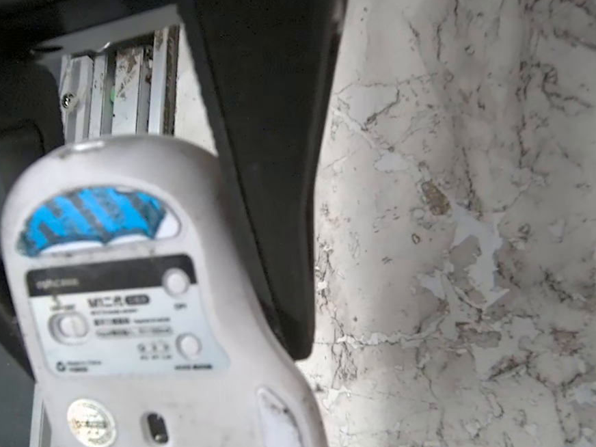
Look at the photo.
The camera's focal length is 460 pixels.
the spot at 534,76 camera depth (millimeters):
235
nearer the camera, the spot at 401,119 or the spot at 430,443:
spot at 430,443
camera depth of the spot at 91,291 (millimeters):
83
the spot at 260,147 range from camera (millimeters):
74
